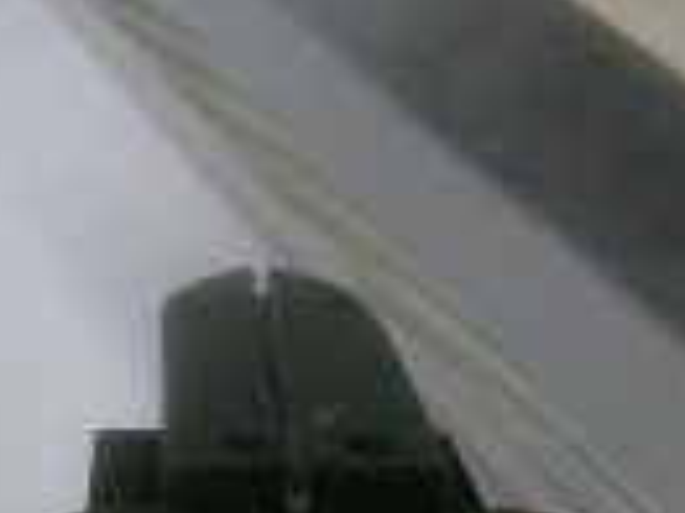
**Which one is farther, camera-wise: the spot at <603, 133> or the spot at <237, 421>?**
The spot at <603, 133> is further.

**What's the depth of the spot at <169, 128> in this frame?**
Approximately 10.0 in.

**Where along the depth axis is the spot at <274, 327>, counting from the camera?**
Depth: 3.8 in.

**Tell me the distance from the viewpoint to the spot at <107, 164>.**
The camera is 9.8 in from the spot at <107, 164>.

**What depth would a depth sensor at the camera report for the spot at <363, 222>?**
Roughly 9.5 in.

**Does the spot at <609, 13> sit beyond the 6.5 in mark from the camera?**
yes

